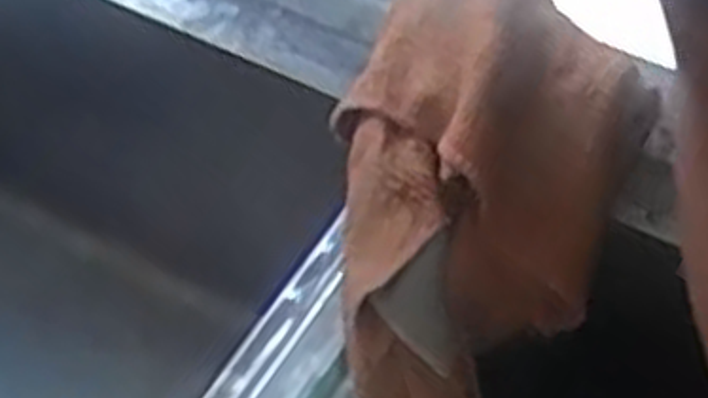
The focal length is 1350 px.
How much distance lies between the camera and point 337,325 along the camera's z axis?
465 millimetres

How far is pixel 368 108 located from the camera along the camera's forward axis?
47.6 centimetres

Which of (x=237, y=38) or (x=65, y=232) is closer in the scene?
(x=237, y=38)

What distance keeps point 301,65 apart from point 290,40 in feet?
0.04

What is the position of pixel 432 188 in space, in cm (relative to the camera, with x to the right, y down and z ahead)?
(2.7, -0.4, 46.1)

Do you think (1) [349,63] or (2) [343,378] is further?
(1) [349,63]

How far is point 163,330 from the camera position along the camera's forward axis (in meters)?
0.76

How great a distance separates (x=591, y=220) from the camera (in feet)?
1.56

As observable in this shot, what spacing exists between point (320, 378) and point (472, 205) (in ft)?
0.26

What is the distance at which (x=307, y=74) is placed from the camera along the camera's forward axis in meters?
0.55

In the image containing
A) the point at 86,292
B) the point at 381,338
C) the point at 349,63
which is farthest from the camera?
the point at 86,292

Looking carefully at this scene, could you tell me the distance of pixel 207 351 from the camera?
0.74 m

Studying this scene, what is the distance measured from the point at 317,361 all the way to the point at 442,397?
44 millimetres

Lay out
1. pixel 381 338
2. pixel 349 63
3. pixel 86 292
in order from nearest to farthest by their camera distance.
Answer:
pixel 381 338
pixel 349 63
pixel 86 292

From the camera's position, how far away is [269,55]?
0.55m

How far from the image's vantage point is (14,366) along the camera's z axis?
0.79 meters

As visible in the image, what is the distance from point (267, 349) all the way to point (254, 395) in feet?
0.06

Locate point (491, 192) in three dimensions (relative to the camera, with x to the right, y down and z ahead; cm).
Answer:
(4.8, -0.2, 46.8)

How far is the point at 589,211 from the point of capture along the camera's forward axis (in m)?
0.48

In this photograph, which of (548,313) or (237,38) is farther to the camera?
(237,38)

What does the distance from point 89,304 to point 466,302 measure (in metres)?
0.39

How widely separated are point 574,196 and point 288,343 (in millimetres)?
113

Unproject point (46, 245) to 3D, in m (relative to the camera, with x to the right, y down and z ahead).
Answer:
(-0.187, 0.029, 0.841)
